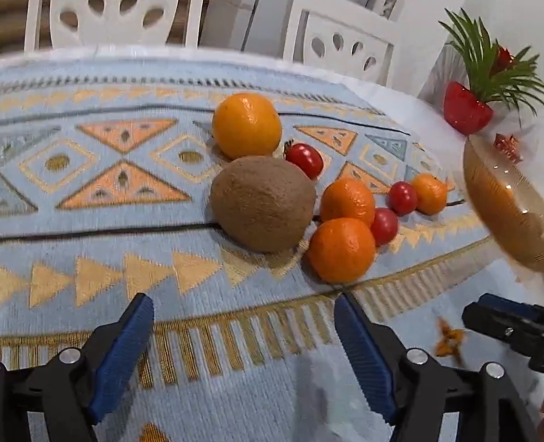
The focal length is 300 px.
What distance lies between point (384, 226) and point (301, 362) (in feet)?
0.377

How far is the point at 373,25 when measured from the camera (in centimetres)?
62.5

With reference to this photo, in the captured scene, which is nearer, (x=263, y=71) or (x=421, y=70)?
(x=263, y=71)

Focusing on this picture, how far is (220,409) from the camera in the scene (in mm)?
111

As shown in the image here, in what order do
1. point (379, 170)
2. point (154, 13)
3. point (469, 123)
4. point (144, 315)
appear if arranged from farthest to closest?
point (469, 123), point (154, 13), point (379, 170), point (144, 315)

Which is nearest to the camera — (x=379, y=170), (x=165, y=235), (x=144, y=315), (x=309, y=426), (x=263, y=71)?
(x=144, y=315)

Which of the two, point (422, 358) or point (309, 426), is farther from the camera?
point (309, 426)

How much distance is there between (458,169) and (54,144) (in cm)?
54.2

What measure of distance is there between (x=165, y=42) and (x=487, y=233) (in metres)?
0.644

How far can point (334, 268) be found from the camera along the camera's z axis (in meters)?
0.161

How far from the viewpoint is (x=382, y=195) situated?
26.7 centimetres

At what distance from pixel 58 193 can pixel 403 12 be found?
1007 millimetres

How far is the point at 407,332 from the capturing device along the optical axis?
0.173m

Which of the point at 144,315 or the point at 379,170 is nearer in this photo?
the point at 144,315

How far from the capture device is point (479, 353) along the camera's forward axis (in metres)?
0.180

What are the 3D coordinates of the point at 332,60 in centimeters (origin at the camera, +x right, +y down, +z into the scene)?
(15.7, -39.4, 65.0)

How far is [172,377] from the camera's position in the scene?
11.3cm

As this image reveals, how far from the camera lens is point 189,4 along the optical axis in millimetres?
473

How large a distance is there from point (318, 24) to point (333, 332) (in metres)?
0.671

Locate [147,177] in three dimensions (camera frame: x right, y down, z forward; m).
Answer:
(-0.083, -0.030, 0.185)

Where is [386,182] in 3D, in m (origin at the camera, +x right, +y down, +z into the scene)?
(0.115, -0.038, 0.283)

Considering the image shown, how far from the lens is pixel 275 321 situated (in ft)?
0.492

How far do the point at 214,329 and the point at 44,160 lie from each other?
0.541ft
